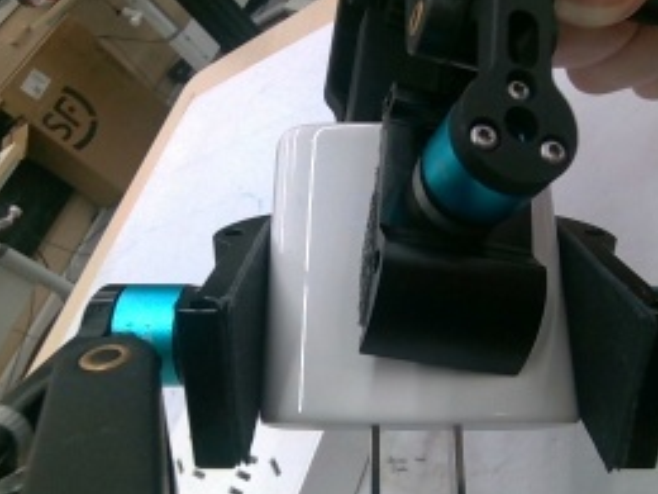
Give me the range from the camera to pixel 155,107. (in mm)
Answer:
3015 mm
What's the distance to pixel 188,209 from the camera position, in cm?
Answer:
46 cm
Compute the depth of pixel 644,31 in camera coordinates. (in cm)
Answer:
12 cm
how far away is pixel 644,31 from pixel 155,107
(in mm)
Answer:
3140 mm
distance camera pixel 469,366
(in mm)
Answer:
82 mm
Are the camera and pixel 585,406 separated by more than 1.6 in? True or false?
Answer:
true
